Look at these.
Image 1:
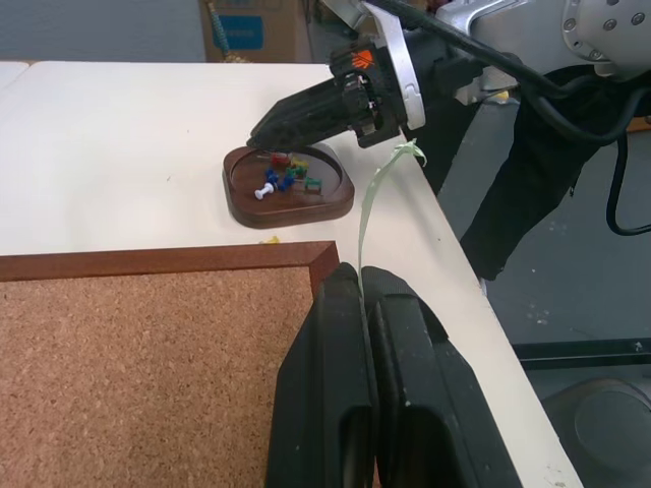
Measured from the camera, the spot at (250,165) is 29.6 cm away.
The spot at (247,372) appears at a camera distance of 17.6 cm.
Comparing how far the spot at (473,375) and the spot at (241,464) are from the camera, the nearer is the spot at (473,375).
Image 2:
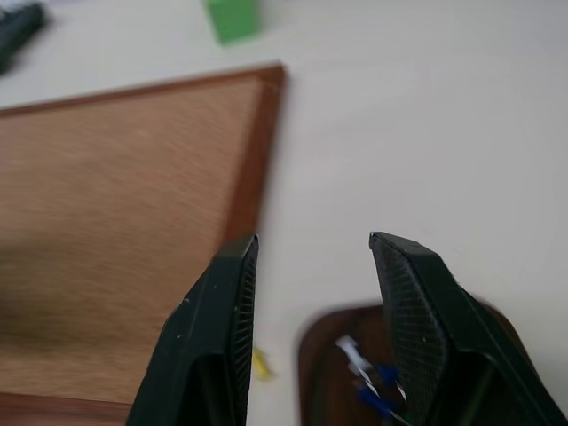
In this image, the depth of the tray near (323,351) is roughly 14.7 cm.
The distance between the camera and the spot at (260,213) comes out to 21.0 cm.
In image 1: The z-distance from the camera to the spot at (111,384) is 16.7 cm.
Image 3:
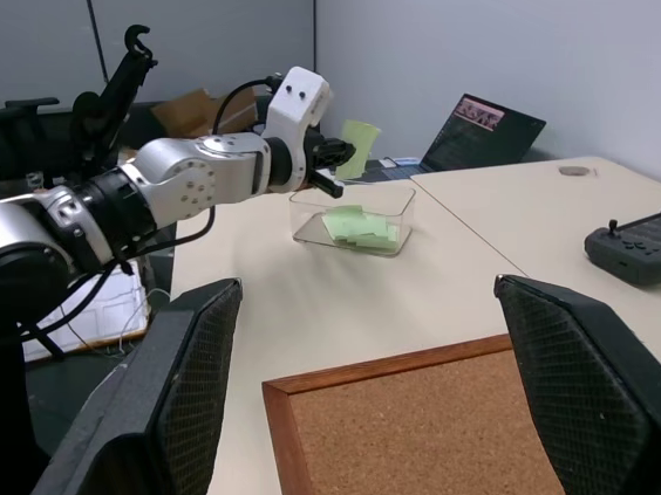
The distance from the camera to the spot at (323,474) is 28.4 cm.
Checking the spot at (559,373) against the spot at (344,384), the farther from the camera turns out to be the spot at (344,384).
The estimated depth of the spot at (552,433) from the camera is 8.0 cm.
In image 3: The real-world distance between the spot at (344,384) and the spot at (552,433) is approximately 28.4 cm.
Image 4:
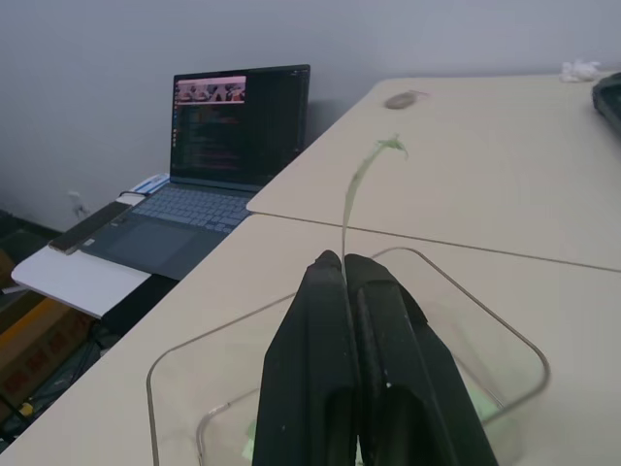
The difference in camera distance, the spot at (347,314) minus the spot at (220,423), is -15.3 cm.
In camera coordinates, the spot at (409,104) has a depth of 56.0 cm.
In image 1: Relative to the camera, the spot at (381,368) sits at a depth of 6.4 cm.
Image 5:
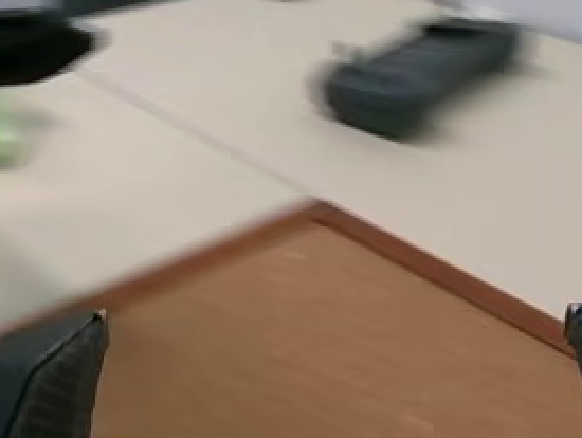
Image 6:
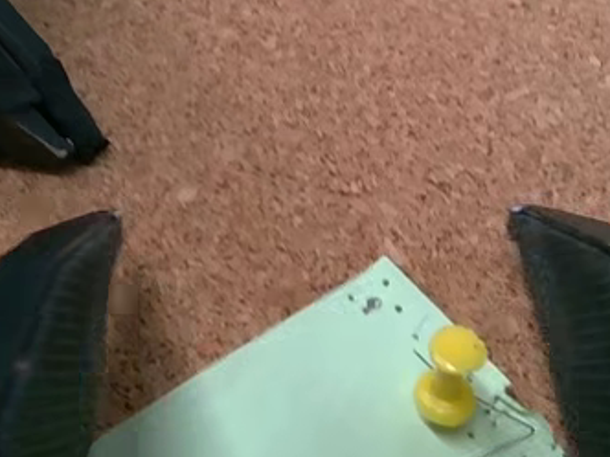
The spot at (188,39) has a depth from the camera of 14.9 cm.
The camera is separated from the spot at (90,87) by 14.0 cm.
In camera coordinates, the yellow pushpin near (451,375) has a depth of 9.4 cm.
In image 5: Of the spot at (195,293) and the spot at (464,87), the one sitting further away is the spot at (464,87).
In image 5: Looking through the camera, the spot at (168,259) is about 42.5 cm away.
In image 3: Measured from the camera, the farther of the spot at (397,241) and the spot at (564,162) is the spot at (564,162).
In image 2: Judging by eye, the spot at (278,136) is 25.4 cm from the camera.
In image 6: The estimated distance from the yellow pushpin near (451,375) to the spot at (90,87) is 8.9 cm.
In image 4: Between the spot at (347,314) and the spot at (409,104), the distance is 55.0 cm.
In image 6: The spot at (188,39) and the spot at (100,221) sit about 6.4 cm from each other.
